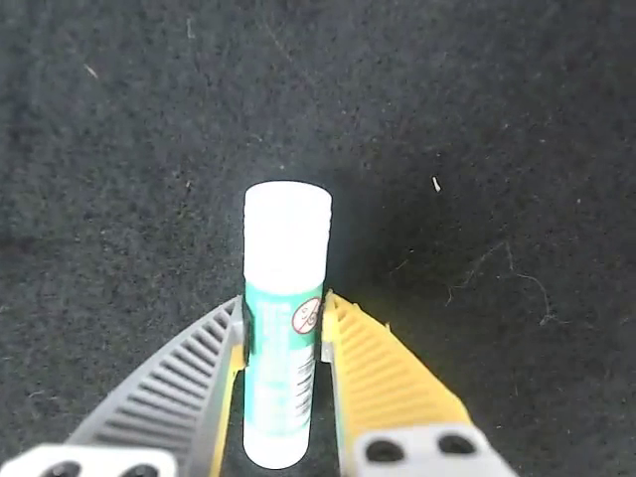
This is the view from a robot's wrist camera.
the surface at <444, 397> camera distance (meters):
0.090
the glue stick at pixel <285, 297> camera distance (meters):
0.110
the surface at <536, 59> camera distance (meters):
0.109
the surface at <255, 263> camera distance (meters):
0.111
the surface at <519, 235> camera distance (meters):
0.128
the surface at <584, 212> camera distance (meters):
0.125
